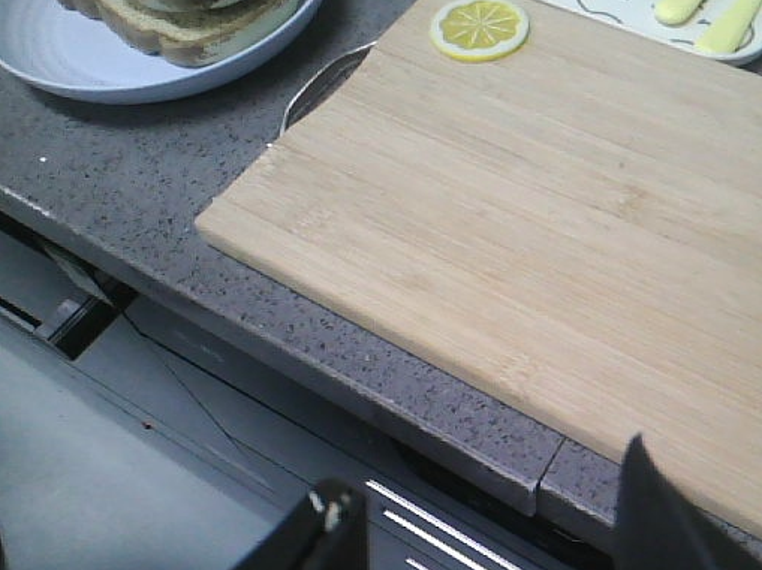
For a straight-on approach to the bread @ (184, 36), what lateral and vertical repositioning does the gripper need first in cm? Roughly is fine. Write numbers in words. Eighteen centimetres left, eight centimetres up
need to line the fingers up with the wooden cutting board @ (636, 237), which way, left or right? Right
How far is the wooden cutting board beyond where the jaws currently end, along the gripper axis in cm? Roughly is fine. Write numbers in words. Twenty-five centimetres
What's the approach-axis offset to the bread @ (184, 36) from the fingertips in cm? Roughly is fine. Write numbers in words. Thirty-seven centimetres
